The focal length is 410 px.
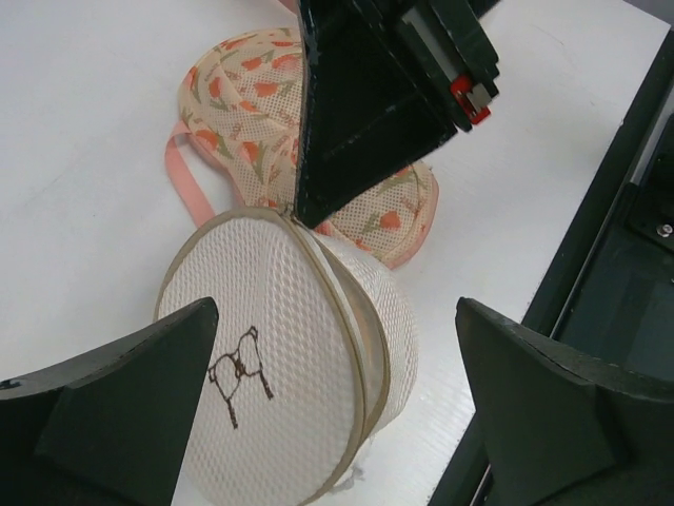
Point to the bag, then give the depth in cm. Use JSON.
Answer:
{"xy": [337, 316], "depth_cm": 18.2}

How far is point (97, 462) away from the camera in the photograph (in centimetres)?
7.9

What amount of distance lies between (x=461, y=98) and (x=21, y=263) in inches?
15.64

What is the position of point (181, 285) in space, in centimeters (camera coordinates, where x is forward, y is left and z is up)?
(23.7, 9.1, -1.5)

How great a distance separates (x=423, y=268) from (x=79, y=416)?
1.150ft

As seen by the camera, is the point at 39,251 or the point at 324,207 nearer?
the point at 324,207

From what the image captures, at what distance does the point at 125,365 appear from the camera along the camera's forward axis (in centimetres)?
8.9

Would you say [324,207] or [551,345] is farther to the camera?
[324,207]

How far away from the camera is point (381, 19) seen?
139 millimetres

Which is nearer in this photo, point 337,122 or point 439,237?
point 337,122

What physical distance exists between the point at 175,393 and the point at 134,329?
273mm

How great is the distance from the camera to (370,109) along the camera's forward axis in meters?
0.17

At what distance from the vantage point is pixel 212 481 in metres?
0.21

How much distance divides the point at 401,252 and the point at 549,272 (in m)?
0.16

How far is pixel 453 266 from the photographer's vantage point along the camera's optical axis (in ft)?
1.32

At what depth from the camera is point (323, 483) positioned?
0.18m

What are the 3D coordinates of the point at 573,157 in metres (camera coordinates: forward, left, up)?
(0.466, -0.266, 0.116)

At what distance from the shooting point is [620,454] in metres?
0.06
